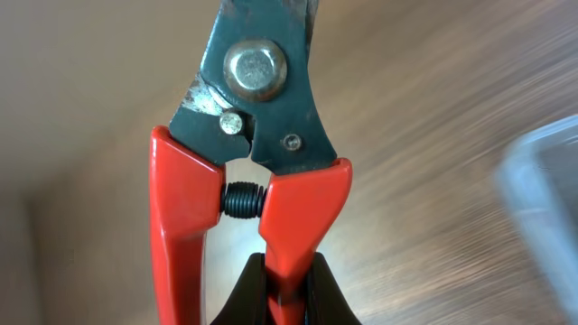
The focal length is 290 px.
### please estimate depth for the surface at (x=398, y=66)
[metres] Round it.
0.33 metres.

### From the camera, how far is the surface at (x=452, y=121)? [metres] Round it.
0.30 metres.

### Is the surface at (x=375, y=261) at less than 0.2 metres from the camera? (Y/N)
N.

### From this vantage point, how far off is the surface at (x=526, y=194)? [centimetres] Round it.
27 centimetres.

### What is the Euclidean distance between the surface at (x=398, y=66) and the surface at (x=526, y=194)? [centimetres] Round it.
18 centimetres.

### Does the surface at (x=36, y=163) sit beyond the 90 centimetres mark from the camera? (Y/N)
N.

